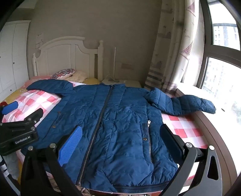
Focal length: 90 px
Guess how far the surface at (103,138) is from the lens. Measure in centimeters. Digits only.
22.4
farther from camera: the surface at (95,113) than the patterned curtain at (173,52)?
Nope.
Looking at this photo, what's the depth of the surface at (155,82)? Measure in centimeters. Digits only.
100.1
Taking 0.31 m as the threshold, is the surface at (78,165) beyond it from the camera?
Nope.
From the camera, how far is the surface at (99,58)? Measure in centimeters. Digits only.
117.4
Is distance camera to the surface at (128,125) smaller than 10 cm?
Nope.
